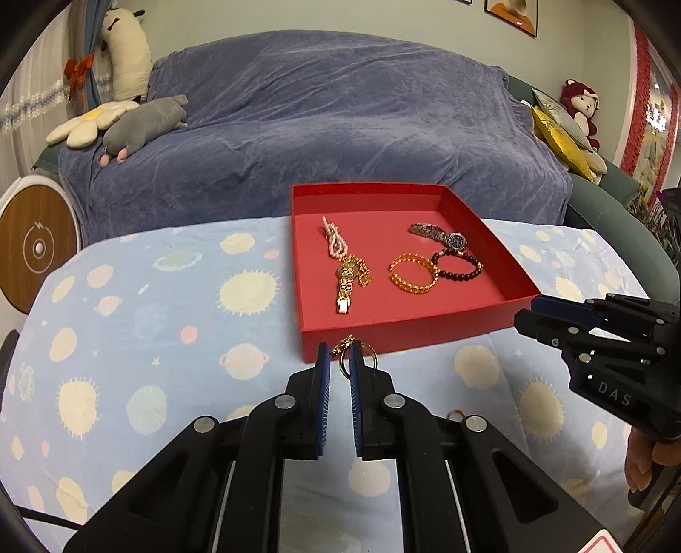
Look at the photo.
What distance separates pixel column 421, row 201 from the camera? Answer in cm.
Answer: About 38.9 centimetres.
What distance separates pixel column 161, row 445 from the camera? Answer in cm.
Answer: About 14.3 centimetres.
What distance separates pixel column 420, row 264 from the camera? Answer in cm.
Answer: About 31.0 centimetres.
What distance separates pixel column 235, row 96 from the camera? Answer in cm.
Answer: About 89.8 centimetres.
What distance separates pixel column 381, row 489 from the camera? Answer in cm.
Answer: About 14.1 centimetres.
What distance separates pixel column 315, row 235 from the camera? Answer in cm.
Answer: About 33.8 centimetres.
